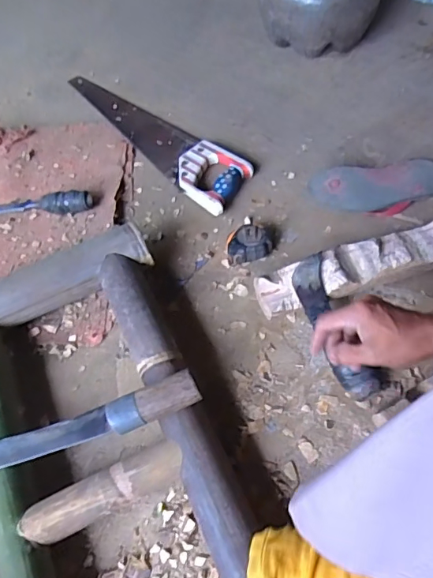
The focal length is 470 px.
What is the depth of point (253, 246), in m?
0.728
